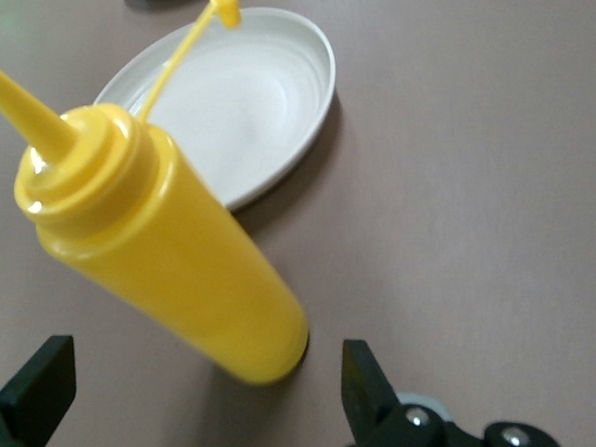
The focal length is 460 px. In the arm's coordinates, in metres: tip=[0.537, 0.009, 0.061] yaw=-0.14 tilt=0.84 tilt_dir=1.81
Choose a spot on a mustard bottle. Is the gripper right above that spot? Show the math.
Mustard bottle: at (117, 205)
Going straight down, the gripper lands at: (213, 349)
Offset right in the picture: about 0.009 m (as if seen from straight overhead; perspective puts the point's pixel left of the landing spot)
Offset up in the picture: about 0.013 m
Picture right, in the arm's axes = (cos(yaw), sin(yaw)) = (cos(-0.14), sin(-0.14)) = (0.990, -0.140)
Picture up, in the arm's axes = (-sin(yaw), cos(yaw)) = (0.140, 0.990)
Move = offset right * picture right + offset up * picture up = 0.009 * (0.990, -0.140) + 0.013 * (0.140, 0.990) = (0.011, 0.012) m
Target = tip + move = (0.537, 0.009) + (0.011, 0.012) = (0.548, 0.021) m
Distance to move = sqrt(0.011^2 + 0.012^2) = 0.016 m
Lined up (within 0.02 m)? 0.016 < 0.02, so yes
